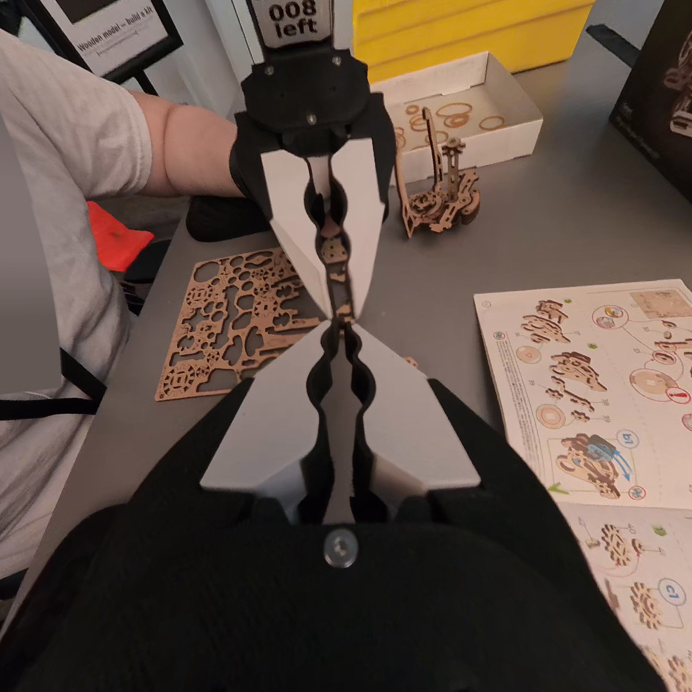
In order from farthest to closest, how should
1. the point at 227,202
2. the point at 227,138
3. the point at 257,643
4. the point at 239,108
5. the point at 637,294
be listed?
the point at 239,108
the point at 227,202
the point at 227,138
the point at 637,294
the point at 257,643

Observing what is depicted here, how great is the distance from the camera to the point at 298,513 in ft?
0.615

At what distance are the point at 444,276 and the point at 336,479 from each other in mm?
189

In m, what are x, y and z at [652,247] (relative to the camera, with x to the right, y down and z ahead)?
(0.242, -0.078, 0.230)

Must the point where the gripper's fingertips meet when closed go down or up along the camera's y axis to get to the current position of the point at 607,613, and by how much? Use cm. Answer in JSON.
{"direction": "down", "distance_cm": 5.6}

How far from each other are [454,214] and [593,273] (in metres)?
0.118

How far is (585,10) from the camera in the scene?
0.342 m

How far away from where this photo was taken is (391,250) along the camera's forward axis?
11.24 inches

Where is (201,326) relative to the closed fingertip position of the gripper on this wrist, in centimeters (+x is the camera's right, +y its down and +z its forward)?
(-13.9, -0.6, 12.9)

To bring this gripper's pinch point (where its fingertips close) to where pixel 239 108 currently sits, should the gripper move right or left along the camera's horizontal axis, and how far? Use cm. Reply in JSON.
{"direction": "left", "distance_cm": 19.6}

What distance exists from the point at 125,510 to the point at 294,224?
142 millimetres

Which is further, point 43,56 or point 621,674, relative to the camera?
point 43,56

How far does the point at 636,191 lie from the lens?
259 millimetres

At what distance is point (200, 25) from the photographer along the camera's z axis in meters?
1.878

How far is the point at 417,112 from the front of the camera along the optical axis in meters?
0.398

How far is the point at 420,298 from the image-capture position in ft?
0.824

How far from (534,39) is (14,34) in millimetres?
1712

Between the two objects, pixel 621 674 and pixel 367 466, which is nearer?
pixel 621 674

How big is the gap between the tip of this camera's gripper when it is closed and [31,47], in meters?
0.402

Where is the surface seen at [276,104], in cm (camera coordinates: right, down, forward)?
(-4.0, -13.9, 16.7)

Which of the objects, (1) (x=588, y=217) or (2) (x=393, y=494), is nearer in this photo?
(2) (x=393, y=494)

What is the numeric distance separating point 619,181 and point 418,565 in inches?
14.84

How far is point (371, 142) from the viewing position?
6.57 inches

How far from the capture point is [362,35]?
1.167 ft

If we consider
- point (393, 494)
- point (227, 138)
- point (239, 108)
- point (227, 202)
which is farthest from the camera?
point (239, 108)

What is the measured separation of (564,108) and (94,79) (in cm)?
51.5

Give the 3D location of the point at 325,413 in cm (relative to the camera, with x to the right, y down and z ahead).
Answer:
(-1.5, 5.0, 21.7)
